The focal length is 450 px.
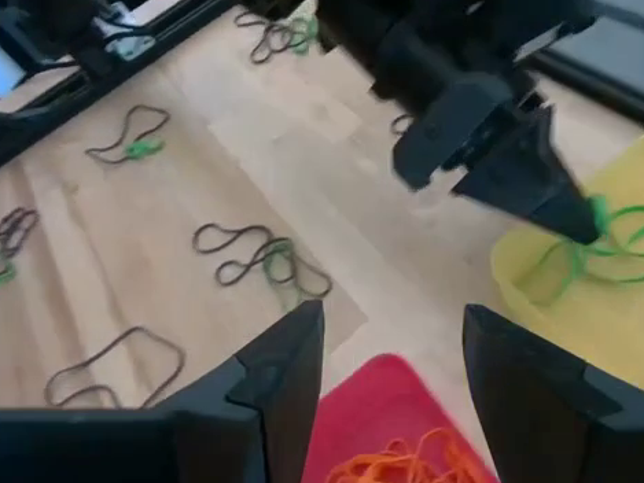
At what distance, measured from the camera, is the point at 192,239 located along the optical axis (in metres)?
0.48

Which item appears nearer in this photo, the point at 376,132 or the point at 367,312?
the point at 367,312

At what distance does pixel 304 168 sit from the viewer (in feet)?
1.59

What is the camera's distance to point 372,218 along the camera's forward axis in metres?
0.42

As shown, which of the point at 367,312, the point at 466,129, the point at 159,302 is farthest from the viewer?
the point at 159,302

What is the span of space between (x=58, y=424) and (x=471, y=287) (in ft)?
1.16

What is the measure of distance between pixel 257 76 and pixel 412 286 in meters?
0.38

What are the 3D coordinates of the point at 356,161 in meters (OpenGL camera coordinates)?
(0.037, 0.084, -0.468)

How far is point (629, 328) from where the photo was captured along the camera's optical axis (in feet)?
0.99

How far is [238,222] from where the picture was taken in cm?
47.7

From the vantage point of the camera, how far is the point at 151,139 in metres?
0.60

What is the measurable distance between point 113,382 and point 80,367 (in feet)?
0.15

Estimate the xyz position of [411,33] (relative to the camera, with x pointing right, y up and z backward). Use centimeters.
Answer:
(4.7, 10.9, -23.1)

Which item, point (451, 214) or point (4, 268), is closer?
point (451, 214)

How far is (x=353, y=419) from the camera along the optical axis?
12.32 inches

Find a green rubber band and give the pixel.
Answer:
(607,247)

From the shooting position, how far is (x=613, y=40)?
0.48 m

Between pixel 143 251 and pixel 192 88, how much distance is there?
0.26m
